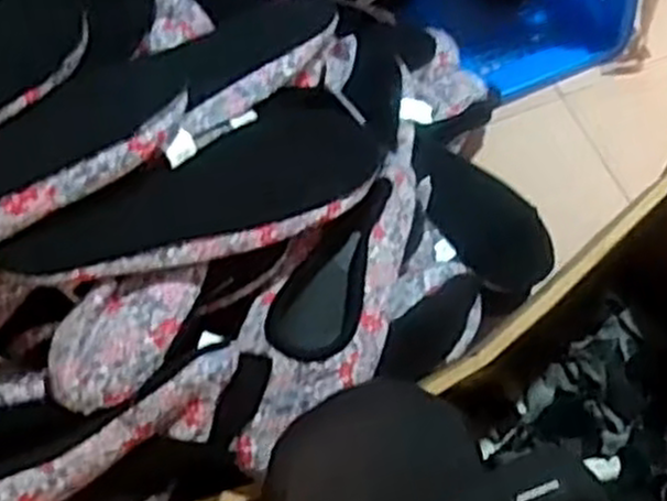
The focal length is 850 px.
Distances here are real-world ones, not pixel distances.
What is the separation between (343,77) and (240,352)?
16.54 inches

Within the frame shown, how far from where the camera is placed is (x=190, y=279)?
0.603 metres

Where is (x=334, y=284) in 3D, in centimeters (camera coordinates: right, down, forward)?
(0.2, 2.5, 64.0)

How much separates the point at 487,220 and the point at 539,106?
1.020 ft

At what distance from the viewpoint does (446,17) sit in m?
1.175

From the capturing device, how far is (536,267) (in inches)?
32.56

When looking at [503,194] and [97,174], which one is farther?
[503,194]

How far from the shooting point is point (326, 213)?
1.957 ft

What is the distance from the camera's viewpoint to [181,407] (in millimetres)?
578

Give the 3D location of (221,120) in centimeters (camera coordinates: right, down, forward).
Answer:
(-8.1, -9.7, 64.0)

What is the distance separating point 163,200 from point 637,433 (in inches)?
21.05

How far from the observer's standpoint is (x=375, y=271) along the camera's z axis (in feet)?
2.072

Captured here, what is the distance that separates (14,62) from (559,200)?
0.595 m

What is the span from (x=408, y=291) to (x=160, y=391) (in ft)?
0.685

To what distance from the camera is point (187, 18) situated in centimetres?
72.6

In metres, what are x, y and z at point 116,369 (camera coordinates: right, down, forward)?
(-0.137, 0.075, 0.567)

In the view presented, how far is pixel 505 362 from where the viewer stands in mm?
865

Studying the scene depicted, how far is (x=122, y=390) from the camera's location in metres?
0.568

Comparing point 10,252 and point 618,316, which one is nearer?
point 10,252

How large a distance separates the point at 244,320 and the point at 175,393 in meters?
0.084

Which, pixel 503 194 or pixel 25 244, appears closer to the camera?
pixel 25 244
